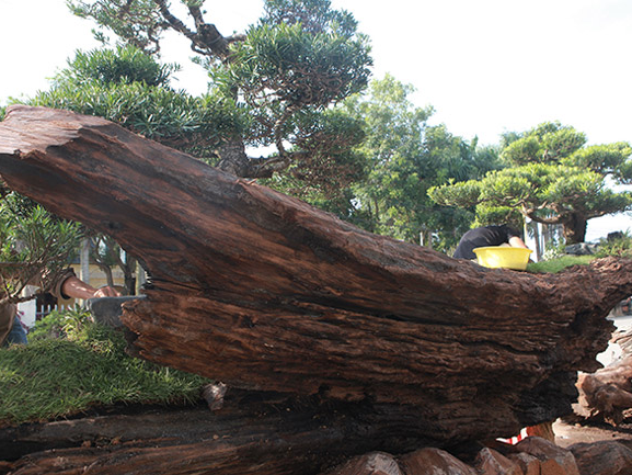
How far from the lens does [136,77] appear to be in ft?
15.3

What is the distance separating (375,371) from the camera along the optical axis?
87.2 inches

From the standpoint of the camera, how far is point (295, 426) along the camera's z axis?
221cm

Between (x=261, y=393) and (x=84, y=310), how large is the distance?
3.67 ft

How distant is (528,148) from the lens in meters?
7.77

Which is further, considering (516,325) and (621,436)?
(621,436)

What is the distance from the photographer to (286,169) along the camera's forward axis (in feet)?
20.4

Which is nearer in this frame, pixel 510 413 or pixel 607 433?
pixel 510 413

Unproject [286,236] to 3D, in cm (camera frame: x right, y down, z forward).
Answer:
(-13, 0, 190)

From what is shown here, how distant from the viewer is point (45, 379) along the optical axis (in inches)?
77.6

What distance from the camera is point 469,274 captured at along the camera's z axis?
2.39 m

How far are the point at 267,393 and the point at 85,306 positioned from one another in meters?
1.17

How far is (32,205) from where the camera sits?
10.6 ft

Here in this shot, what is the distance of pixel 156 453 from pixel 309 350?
76 centimetres

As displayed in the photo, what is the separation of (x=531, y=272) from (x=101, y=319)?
2949mm

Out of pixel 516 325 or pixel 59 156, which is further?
pixel 516 325

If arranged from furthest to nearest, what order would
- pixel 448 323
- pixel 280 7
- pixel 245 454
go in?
pixel 280 7 > pixel 448 323 > pixel 245 454

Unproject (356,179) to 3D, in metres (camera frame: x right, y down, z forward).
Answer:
(0.57, -0.82, 6.22)

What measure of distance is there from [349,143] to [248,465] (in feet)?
14.4

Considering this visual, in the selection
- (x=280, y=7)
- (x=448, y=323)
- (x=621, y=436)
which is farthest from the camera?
(x=280, y=7)

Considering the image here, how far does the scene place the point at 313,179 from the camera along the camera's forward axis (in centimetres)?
609

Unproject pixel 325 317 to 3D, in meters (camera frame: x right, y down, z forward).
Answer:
(0.05, 0.38, 2.10)

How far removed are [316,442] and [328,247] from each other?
3.29 feet
